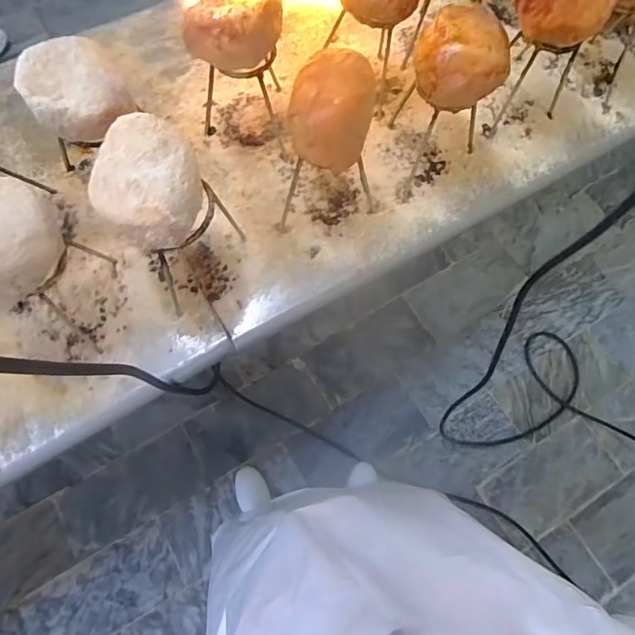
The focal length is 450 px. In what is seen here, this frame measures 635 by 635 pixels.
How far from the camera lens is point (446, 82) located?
572mm

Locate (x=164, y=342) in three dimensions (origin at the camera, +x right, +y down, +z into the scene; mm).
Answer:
(-228, 38, 669)

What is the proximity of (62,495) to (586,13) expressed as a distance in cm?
165.7

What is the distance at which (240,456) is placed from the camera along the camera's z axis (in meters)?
1.349

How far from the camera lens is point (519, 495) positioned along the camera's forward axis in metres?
1.341

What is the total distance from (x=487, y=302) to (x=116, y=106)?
4.450 ft

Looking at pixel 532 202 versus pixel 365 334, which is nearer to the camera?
pixel 365 334

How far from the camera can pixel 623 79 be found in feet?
2.881

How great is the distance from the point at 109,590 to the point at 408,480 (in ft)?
3.003

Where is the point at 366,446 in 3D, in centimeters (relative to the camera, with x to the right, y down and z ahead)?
(15.6, 40.8, 141.9)

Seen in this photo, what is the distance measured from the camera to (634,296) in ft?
5.182

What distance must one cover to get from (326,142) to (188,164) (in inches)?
6.53

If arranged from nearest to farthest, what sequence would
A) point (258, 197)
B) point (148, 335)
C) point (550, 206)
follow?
point (148, 335) → point (258, 197) → point (550, 206)

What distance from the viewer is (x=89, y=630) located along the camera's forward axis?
1.252 m

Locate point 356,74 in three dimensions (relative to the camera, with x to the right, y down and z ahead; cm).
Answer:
(4.4, -27.8, 51.3)

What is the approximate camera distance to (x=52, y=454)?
25.78 inches

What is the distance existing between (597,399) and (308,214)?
125.9 centimetres

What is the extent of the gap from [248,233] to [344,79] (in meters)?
0.294

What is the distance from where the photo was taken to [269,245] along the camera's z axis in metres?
0.721

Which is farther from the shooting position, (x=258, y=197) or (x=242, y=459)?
(x=242, y=459)

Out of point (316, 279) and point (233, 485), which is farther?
point (233, 485)

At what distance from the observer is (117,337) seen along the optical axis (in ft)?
2.200

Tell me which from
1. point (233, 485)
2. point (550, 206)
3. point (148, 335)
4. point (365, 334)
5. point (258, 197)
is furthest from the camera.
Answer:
point (550, 206)
